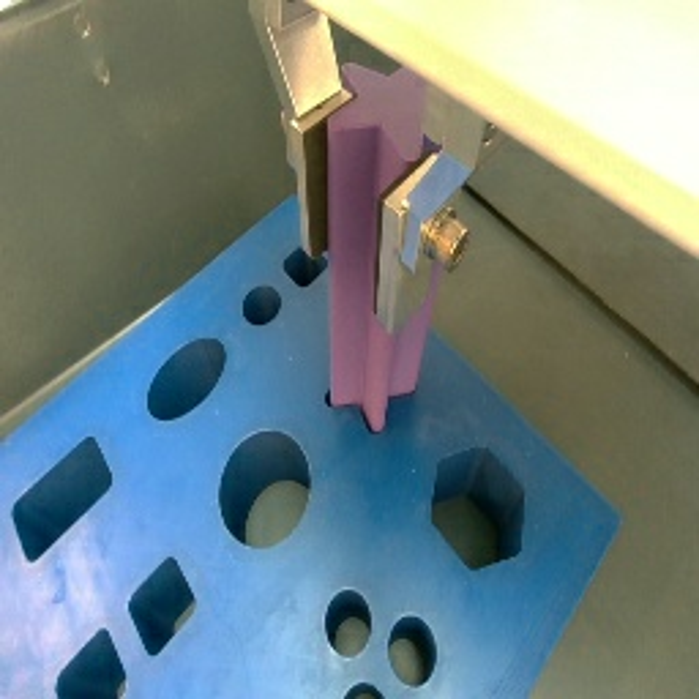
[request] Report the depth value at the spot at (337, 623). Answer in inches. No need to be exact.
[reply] 7 in
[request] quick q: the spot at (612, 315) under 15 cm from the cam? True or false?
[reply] false
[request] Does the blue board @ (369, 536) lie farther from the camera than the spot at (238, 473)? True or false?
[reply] false
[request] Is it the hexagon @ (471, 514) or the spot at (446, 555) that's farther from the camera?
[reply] the hexagon @ (471, 514)
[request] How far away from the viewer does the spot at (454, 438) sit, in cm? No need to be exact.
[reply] 20 cm
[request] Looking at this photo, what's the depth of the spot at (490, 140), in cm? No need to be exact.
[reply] 9 cm
